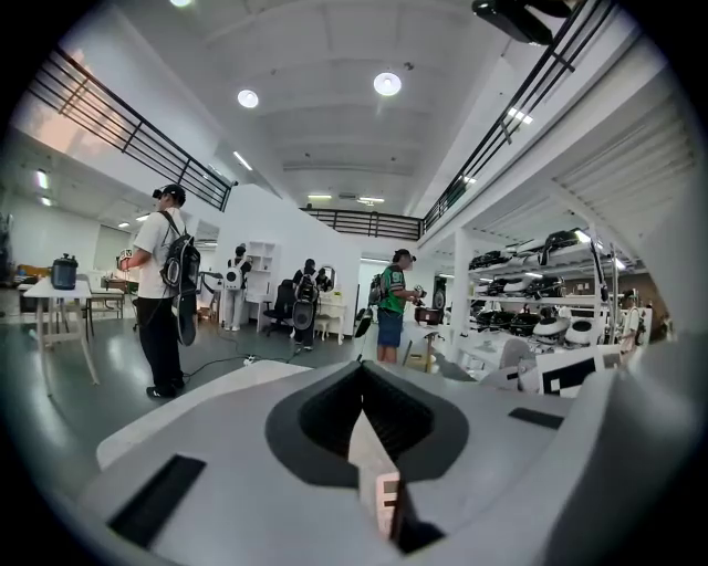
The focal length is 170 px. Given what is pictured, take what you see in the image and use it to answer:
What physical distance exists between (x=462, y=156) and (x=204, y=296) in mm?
7045

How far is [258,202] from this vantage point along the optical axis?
3.50m

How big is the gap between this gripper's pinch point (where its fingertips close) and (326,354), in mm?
2730

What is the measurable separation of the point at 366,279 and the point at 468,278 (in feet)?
9.12

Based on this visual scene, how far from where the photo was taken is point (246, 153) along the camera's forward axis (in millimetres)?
3575

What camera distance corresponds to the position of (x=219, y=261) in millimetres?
3281

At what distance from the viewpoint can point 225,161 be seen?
328.9 centimetres

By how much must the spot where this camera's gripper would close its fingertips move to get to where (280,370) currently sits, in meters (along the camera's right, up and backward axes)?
(-0.298, -0.280, -0.433)

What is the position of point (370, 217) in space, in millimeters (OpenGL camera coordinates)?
(375, 2129, -5326)

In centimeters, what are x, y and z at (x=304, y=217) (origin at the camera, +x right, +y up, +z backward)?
(-124.8, 148.7, -363.1)

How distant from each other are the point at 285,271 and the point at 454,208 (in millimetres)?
3715

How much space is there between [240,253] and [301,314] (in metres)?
1.94

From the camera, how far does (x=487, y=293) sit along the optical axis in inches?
79.97

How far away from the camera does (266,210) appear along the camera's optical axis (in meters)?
3.50

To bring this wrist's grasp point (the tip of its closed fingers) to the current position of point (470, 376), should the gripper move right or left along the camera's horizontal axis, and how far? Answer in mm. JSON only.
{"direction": "right", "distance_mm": 1671}

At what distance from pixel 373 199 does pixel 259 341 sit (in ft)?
19.07

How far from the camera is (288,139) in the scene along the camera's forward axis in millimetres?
4084

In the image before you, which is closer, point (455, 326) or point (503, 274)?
point (503, 274)

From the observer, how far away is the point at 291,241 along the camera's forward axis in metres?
3.54

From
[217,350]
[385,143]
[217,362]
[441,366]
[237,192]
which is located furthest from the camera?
[385,143]

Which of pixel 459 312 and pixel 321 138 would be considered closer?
pixel 459 312

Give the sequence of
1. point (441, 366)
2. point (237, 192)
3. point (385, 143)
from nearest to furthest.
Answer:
point (441, 366) → point (237, 192) → point (385, 143)

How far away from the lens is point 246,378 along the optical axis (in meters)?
0.44

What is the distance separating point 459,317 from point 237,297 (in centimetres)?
409.0

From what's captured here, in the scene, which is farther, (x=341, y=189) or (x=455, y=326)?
(x=341, y=189)

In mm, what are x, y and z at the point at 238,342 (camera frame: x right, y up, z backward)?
(-1940, -986, -2268)

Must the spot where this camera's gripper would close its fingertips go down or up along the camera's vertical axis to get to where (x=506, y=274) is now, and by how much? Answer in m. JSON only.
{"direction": "up", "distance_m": 0.148}
